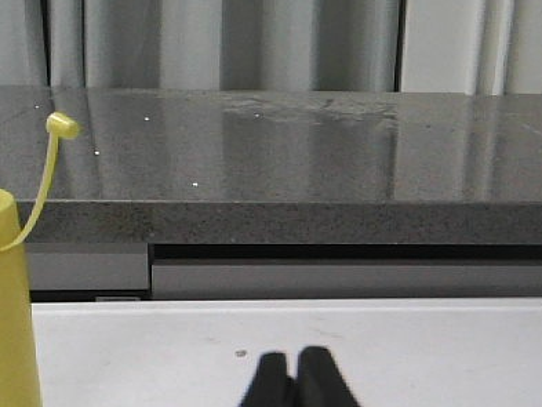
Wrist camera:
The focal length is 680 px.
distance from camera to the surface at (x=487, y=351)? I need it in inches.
From the viewpoint of this photo, the surface at (x=487, y=351) is 20.9 in away.

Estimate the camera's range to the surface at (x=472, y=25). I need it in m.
From the viewpoint of this photo, the surface at (x=472, y=25) is 1.167 m away.

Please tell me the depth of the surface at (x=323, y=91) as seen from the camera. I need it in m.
The surface at (x=323, y=91) appears at a camera distance of 1.180 m.

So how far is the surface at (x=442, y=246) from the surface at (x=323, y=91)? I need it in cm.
The surface at (x=442, y=246) and the surface at (x=323, y=91) are 59.8 cm apart.

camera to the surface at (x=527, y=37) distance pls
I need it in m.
The depth of the surface at (x=527, y=37) is 1.185 m.

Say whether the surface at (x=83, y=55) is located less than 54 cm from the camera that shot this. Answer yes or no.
no

